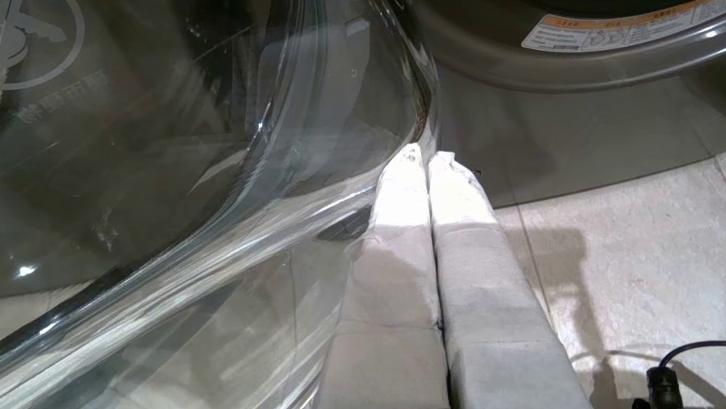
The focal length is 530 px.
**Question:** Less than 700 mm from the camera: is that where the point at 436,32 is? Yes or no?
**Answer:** Yes

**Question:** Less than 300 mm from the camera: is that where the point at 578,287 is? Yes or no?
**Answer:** No

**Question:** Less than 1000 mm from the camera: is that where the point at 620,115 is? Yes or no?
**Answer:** Yes

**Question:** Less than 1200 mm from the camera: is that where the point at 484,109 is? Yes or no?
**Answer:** Yes

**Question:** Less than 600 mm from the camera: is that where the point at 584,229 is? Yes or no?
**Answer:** No

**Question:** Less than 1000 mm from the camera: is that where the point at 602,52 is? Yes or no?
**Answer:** Yes

